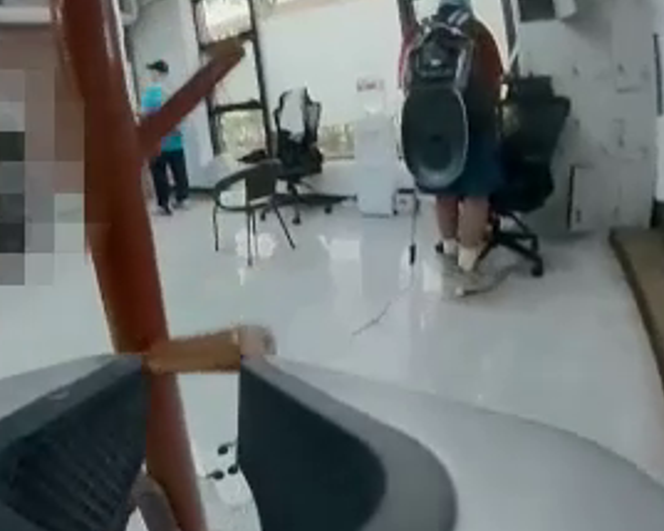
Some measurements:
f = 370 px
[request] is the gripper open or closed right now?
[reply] the gripper is open, with a clear gap between its jaws.
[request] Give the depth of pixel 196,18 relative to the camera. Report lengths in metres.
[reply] ~3.89 metres
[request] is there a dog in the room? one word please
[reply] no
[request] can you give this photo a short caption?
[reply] a gripper reaches toward a reddish-brown pole with pegs in a bright room with office chairs and two people in the background.
